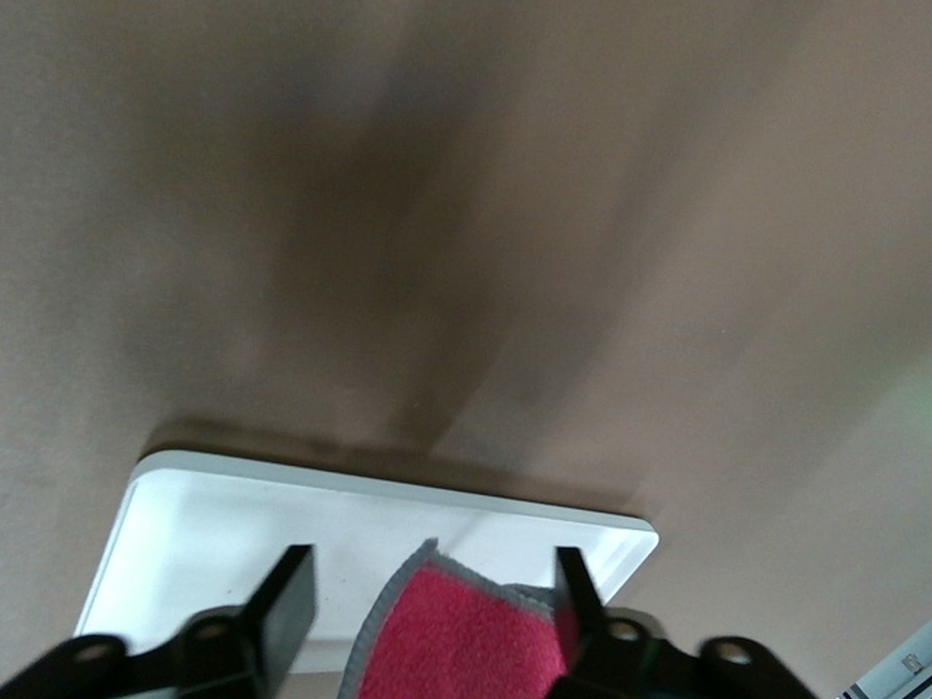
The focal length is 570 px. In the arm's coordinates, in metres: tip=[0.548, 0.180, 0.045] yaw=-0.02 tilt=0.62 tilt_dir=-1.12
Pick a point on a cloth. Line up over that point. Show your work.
Cloth: pixel (466, 641)
Spot straight below the gripper: (435, 569)
Error right in the image: about 0.002 m
Error up in the image: about 0.004 m
Image right, in the arm's axes = (cos(yaw), sin(yaw)) = (cos(-0.02), sin(-0.02)) = (1.000, -0.020)
Image up, in the arm's axes = (-sin(yaw), cos(yaw)) = (0.020, 1.000)
Move = error right * image right + error up * image up = 0.002 * (1.000, -0.020) + 0.004 * (0.020, 1.000) = (0.002, 0.004) m
New position = tip + move = (0.548, 0.180) + (0.002, 0.004) = (0.550, 0.184) m
Distance to move = sqrt(0.002^2 + 0.004^2) = 0.004 m
Lined up before the move (within 0.02 m)? 0.004 < 0.02, so yes
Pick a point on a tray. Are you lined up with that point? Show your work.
Tray: pixel (220, 510)
Spot straight below the gripper: (435, 569)
Error right in the image: about -0.060 m
Error up in the image: about 0.000 m
Image right, in the arm's axes = (cos(yaw), sin(yaw)) = (cos(-0.02), sin(-0.02)) = (1.000, -0.020)
Image up, in the arm's axes = (-sin(yaw), cos(yaw)) = (0.020, 1.000)
Move = error right * image right + error up * image up = -0.060 * (1.000, -0.020) + 0.000 * (0.020, 1.000) = (-0.060, 0.001) m
New position = tip + move = (0.548, 0.180) + (-0.060, 0.001) = (0.488, 0.181) m
Distance to move = sqrt((-0.060)^2 + 0.001^2) = 0.060 m
Lined up (within 0.02 m)? 0.060 >= 0.02, so no
